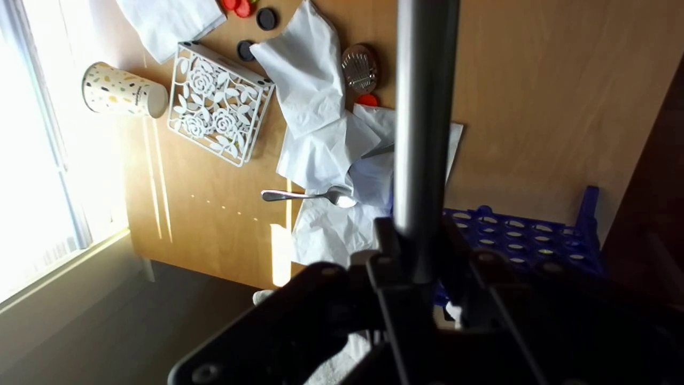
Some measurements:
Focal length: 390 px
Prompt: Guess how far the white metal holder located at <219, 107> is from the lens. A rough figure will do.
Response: 64 cm

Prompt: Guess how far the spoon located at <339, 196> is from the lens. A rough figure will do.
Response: 66 cm

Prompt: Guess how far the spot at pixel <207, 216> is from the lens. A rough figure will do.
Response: 80 cm

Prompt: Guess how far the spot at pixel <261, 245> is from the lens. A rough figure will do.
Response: 79 cm

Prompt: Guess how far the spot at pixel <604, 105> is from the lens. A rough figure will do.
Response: 50 cm

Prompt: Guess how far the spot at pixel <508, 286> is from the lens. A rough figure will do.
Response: 10 cm

